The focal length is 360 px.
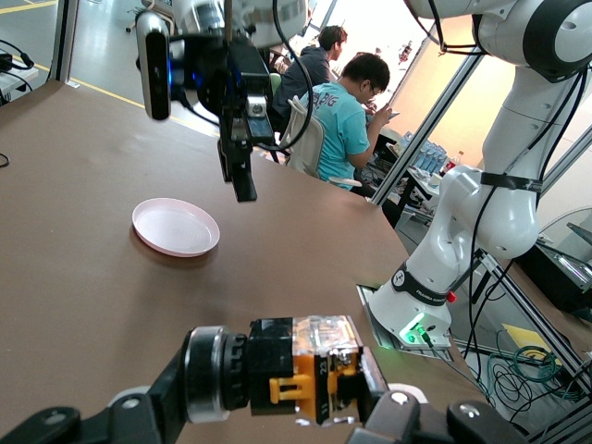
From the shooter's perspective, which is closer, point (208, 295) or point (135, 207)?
point (208, 295)

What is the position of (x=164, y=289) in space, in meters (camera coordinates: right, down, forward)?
(-0.250, 0.117, 0.664)

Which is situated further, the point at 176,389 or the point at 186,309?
the point at 186,309

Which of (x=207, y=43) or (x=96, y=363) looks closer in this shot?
(x=207, y=43)

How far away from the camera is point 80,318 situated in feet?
1.781

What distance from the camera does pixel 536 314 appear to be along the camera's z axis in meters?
1.456

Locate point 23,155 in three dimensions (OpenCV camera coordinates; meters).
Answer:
(-0.606, -0.154, 0.781)

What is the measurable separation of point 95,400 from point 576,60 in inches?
31.39

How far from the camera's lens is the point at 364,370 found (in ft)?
0.432

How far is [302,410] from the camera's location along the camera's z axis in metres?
0.126

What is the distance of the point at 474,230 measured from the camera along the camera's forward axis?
26.99 inches

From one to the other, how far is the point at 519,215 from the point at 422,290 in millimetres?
273

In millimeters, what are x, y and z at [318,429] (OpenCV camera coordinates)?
(32, 329, 574)

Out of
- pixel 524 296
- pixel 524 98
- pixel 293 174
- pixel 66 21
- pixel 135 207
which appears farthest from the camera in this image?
pixel 524 296

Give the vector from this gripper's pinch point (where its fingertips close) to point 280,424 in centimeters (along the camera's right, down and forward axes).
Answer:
(-1.8, 24.4, 38.6)

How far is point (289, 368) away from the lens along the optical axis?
0.410 ft

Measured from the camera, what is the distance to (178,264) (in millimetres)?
732

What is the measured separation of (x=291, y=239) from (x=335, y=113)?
1.133 m

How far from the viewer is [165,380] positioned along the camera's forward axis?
0.421ft

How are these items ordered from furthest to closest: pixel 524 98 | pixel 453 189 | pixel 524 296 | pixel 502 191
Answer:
pixel 524 296
pixel 453 189
pixel 502 191
pixel 524 98

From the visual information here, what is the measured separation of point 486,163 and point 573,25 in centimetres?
23.6

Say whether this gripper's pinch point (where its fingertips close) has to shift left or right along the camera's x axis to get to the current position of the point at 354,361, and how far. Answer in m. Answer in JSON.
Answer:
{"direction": "right", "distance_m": 0.031}

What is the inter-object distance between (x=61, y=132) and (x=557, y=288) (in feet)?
6.478

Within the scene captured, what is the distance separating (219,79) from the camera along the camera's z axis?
0.373 meters

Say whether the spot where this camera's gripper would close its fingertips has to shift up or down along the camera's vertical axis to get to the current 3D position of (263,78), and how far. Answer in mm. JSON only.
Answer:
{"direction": "up", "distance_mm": 207}

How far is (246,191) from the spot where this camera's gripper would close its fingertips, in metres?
0.305

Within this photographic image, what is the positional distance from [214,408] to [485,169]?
2.210 ft
